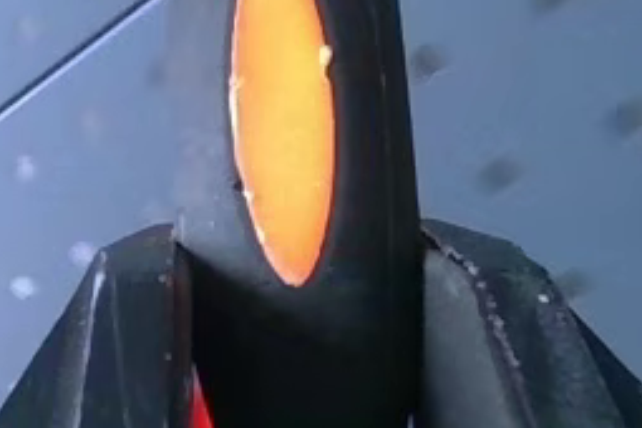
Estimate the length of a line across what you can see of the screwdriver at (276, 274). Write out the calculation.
Physical size ≈ 2.0 cm
Opposite edges: (192, 280), (421, 266)
Apparent size = √((421 - 192)² + (280 - 266)²) = 229 px
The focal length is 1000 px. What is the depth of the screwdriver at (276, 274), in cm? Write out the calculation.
Depth = focal length × physical size / apparent size = 1000 × 2.0 / 229 = 8.7 cm
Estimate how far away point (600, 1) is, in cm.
15.6
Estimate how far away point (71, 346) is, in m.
0.081
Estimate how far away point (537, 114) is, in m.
0.168
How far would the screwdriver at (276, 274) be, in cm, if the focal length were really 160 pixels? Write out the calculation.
Depth = focal length × physical size / apparent size = 160 × 2.0 / 229 = 1.4 cm
